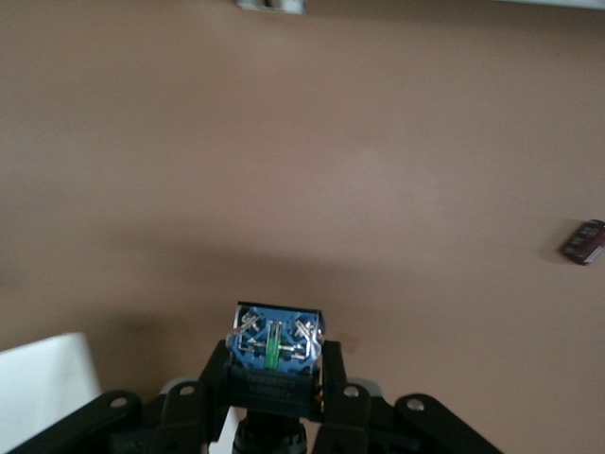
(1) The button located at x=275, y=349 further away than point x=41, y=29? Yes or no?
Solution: no
